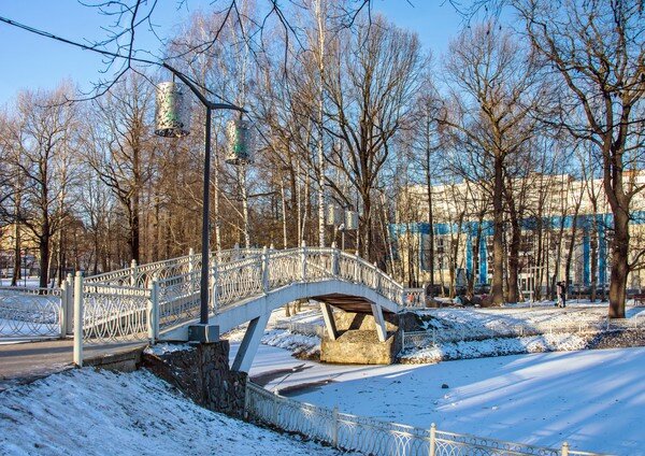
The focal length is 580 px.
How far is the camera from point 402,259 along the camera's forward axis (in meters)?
47.2

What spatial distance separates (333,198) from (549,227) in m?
18.8

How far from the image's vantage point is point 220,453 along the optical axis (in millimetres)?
6742

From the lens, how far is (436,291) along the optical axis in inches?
2172

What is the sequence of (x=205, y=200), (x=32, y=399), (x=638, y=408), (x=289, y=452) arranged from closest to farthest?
1. (x=32, y=399)
2. (x=289, y=452)
3. (x=205, y=200)
4. (x=638, y=408)

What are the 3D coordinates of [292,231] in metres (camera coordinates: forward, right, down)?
(34.56, -1.76, 0.22)

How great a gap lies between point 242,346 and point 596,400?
8.29 metres

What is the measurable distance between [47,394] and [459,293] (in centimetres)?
4653

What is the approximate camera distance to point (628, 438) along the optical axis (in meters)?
10.5

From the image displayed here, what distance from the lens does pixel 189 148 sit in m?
28.3

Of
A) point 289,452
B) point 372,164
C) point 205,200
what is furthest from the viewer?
point 372,164

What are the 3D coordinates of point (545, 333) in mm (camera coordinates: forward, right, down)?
(23531, 9045, 4294)

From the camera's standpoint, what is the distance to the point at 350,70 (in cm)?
2753

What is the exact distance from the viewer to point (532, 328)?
2411cm

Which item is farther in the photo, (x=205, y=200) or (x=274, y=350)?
(x=274, y=350)

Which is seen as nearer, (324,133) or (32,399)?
(32,399)

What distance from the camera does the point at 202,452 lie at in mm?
6570

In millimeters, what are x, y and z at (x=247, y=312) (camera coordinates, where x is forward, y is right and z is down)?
(12414, -1598, 1805)

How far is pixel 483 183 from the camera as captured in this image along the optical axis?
32.7 m

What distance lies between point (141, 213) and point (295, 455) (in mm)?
30768

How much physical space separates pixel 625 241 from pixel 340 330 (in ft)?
40.5

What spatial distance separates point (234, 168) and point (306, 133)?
12.8 feet

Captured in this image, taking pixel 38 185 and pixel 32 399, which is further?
pixel 38 185
